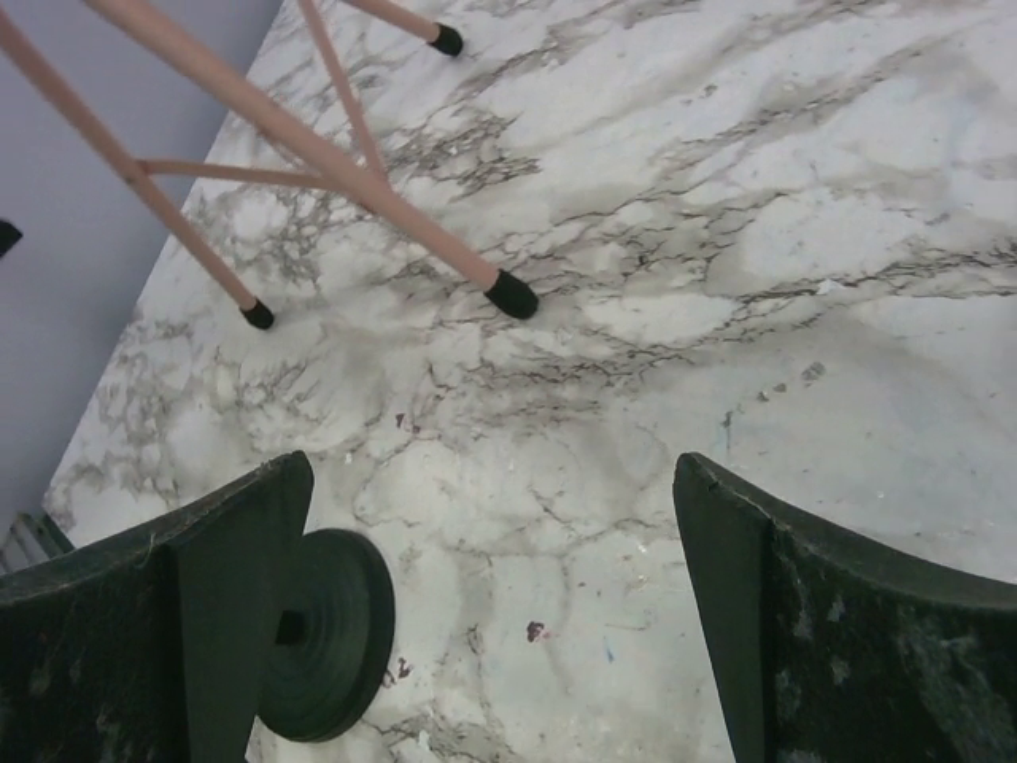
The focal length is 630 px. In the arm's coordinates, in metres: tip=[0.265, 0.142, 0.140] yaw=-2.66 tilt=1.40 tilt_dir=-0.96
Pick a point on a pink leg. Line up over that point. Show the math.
Pink leg: at (100, 147)
Going straight down, the gripper lands at: (689, 561)
Offset right in the picture ~ -0.246 m
Offset up in the picture ~ 0.233 m
Picture right, in the arm's axes = (cos(yaw), sin(yaw)) = (cos(-2.66), sin(-2.66)) = (-0.886, -0.463)
Picture up, in the arm's axes = (-sin(yaw), cos(yaw)) = (0.463, -0.886)
Move = offset right * picture right + offset up * picture up = -0.246 * (-0.886, -0.463) + 0.233 * (0.463, -0.886) = (0.326, -0.093) m
Target = tip + move = (0.265, 0.142) + (0.326, -0.093) = (0.591, 0.049) m
Distance to move = sqrt(0.326**2 + (-0.093)**2) = 0.339 m
Lined up to begin with (within 0.02 m)? 0.339 >= 0.02, so no
